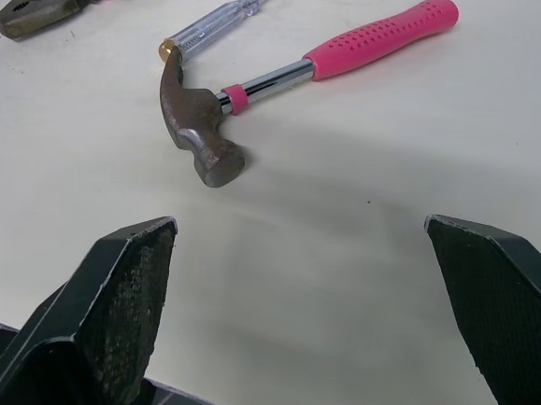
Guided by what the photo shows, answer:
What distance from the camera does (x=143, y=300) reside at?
0.074 m

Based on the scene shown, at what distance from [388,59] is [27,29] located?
0.193 metres

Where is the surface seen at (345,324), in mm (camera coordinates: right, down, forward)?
(24, 39, 116)

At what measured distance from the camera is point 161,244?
8.9 centimetres

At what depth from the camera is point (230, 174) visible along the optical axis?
0.150 meters

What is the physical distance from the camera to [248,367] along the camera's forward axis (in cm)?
10.8

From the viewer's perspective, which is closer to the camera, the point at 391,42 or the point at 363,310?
the point at 363,310

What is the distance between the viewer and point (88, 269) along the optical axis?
0.064 metres

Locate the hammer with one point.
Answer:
(276, 78)

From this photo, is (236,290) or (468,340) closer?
(468,340)

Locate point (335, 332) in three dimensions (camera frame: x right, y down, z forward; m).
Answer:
(0.020, 0.041, 0.115)

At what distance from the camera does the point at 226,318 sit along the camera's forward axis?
0.116 meters

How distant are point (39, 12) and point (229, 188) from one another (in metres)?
0.152

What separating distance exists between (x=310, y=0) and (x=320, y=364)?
0.198 m

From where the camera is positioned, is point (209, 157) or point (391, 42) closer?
point (209, 157)

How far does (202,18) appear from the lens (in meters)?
0.200

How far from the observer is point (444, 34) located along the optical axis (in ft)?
0.651

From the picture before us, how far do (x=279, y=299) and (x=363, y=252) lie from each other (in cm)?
3.5
